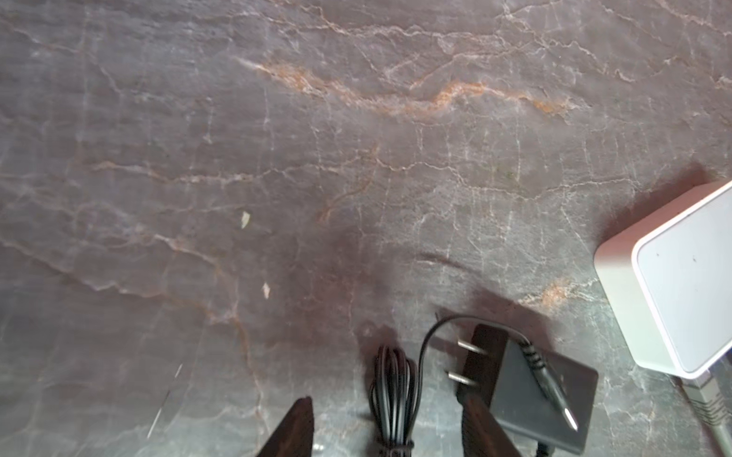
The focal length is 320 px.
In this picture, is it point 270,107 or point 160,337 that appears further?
point 270,107

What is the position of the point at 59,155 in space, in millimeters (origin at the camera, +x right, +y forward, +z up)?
(-115, 129, 26)

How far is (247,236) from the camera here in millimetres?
137

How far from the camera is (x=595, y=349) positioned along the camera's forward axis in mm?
163

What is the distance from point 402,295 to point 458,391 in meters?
0.05

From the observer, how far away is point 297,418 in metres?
0.08

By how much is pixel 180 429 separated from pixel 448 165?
154 millimetres

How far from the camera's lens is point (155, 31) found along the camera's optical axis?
14.2cm

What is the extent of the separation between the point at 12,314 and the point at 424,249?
6.09 inches

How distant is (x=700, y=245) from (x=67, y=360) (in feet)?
0.95

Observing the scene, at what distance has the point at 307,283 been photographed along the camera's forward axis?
0.455ft

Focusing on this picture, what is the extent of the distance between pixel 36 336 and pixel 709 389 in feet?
0.99

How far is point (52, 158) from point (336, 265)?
0.370ft

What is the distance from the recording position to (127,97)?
0.446ft

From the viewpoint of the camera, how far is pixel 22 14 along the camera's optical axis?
0.437 feet

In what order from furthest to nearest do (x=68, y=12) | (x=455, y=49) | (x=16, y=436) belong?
(x=455, y=49) → (x=68, y=12) → (x=16, y=436)

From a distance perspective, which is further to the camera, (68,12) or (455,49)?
(455,49)

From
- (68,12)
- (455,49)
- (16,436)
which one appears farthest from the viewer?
(455,49)

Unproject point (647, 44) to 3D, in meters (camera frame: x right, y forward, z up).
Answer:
(0.188, 0.200, 0.115)

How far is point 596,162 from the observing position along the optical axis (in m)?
0.18

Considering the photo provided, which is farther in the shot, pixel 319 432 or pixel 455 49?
pixel 455 49

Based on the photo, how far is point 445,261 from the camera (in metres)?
0.15

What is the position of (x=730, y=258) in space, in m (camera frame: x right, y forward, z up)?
(0.203, 0.162, -0.016)
